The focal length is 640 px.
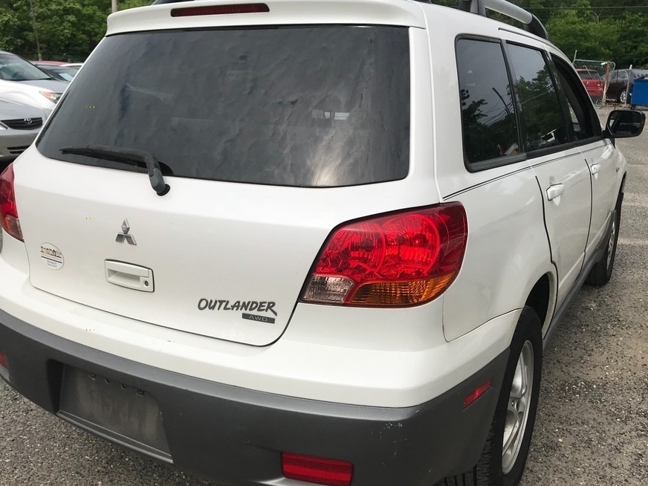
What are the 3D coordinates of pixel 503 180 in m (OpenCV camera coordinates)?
(0.61, -0.21, 2.15)

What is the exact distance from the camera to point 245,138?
189cm

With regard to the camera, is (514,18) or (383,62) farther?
(514,18)

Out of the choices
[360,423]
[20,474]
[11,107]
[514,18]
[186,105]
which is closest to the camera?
[360,423]

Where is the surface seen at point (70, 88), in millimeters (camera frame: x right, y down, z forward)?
(-981, -598, 2452)

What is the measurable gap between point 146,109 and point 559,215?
1.72m

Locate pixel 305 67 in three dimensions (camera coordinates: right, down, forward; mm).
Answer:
(-57, -526, 1910)

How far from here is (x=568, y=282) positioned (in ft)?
10.1

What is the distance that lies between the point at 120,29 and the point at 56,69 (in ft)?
46.1

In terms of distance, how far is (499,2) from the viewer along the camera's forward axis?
9.71ft

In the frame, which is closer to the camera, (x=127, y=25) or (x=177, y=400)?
(x=177, y=400)

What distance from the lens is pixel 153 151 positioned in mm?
1999

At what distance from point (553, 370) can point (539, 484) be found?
1.09 metres

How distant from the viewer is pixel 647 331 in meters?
4.09

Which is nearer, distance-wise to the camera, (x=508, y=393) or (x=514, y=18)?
(x=508, y=393)

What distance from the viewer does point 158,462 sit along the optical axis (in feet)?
6.37

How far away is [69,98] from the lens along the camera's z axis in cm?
241

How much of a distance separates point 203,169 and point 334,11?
619 millimetres

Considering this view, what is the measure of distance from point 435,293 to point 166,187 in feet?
2.75

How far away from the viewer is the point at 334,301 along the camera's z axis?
172 cm

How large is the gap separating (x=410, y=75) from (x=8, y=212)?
1.52m

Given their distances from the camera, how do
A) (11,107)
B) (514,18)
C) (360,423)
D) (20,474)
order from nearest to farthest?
(360,423)
(20,474)
(514,18)
(11,107)

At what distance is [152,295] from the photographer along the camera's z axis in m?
1.92
